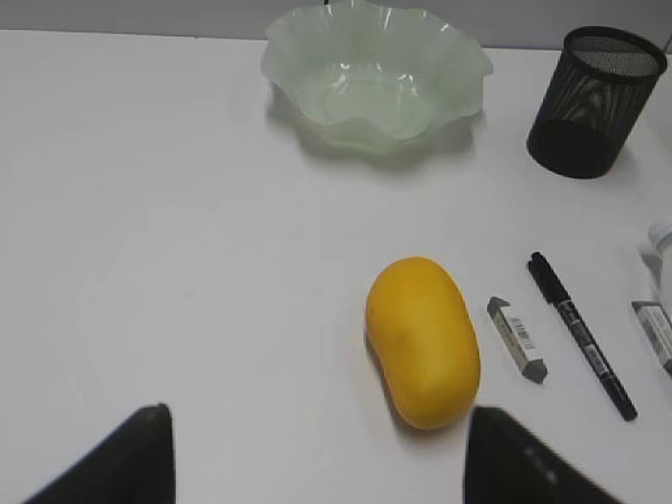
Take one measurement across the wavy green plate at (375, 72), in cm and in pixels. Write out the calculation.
Physical size: about 19.5 cm
Edges: (260, 62), (482, 96)
Size in pixels = sqrt((482 - 260)^2 + (96 - 62)^2) = 225 px
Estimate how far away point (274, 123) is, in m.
0.587
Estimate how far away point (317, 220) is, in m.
0.506
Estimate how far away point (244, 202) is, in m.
0.514
